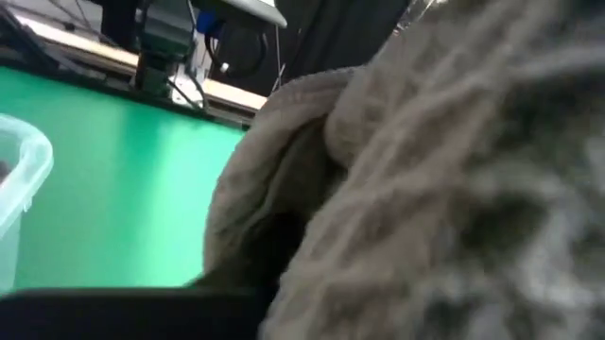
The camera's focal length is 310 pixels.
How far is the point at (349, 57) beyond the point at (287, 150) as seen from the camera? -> 193.4 centimetres
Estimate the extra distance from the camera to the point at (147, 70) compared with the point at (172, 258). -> 17.6 centimetres
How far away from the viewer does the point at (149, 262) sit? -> 31.4 centimetres
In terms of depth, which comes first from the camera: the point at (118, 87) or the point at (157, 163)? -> the point at (157, 163)
